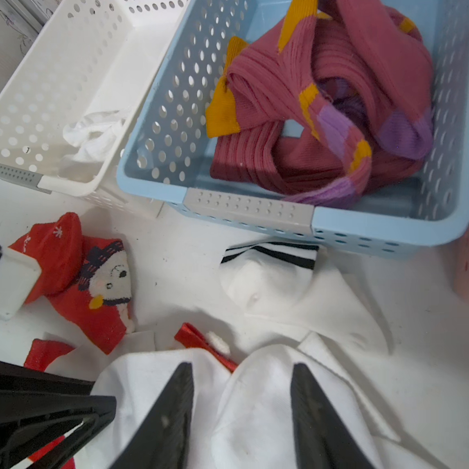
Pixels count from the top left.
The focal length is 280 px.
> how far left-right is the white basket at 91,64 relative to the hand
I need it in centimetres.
That's 20.5 cm to the left.
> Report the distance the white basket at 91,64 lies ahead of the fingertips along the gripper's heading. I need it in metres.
The white basket at 91,64: 0.367 m.
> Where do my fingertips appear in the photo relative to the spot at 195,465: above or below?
In the photo, the fingertips are above the spot at 195,465.
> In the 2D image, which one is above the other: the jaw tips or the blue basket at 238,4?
In the 2D image, the blue basket at 238,4 is above the jaw tips.
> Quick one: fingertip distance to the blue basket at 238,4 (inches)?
I'd put it at 13.5 in.
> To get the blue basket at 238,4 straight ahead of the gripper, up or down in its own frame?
Move up.
